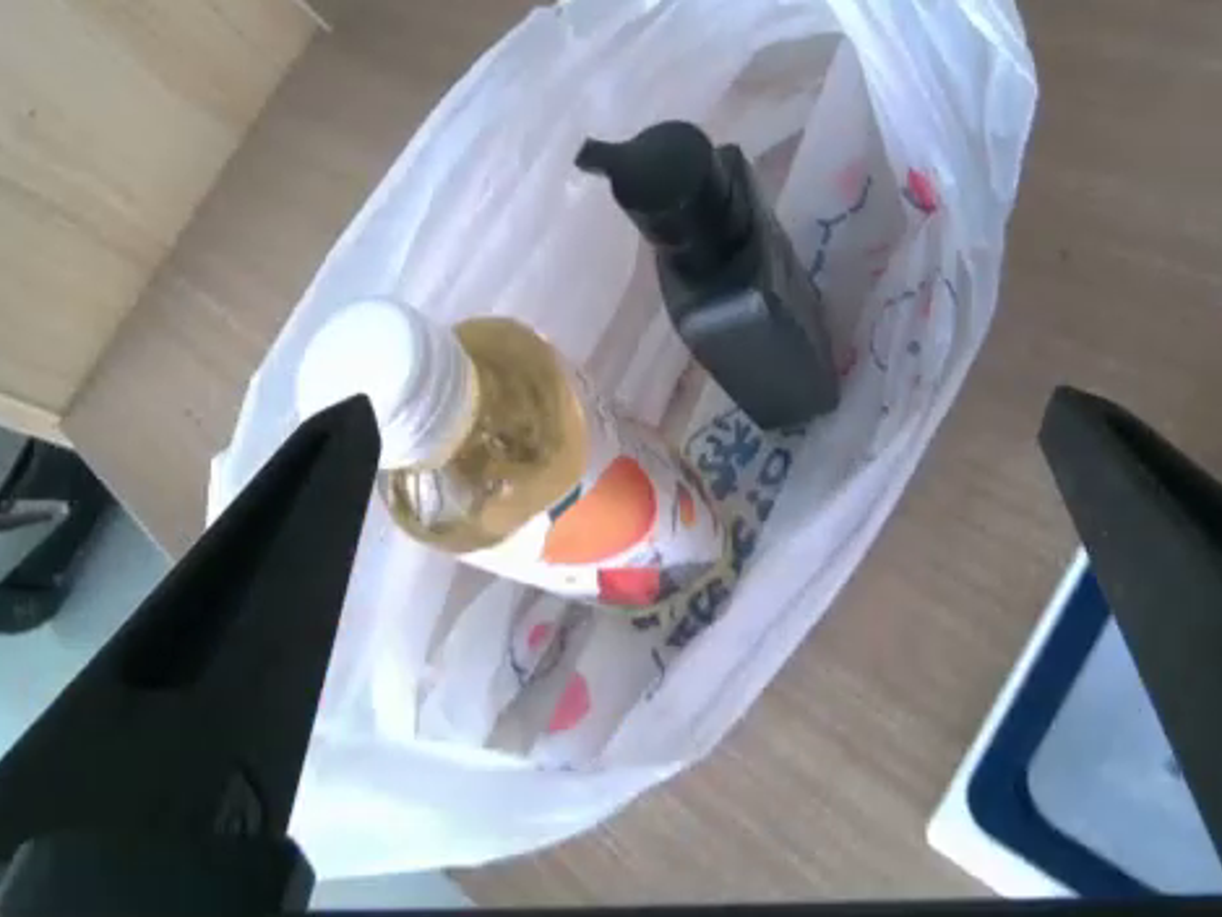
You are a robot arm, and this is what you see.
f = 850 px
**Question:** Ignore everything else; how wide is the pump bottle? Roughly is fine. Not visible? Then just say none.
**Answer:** 4 centimeters

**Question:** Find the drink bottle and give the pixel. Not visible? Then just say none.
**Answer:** 509,470

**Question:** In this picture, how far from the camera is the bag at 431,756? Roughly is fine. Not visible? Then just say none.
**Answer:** 30 centimeters

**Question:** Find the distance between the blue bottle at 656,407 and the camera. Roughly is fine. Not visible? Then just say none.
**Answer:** none

